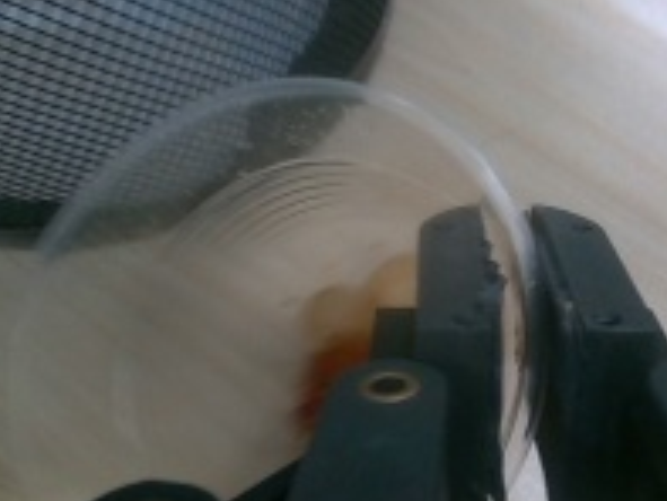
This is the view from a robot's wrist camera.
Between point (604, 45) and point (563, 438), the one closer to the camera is point (563, 438).
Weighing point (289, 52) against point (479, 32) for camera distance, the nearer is point (289, 52).
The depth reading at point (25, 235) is 216 millimetres.
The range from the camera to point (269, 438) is 171 millimetres.
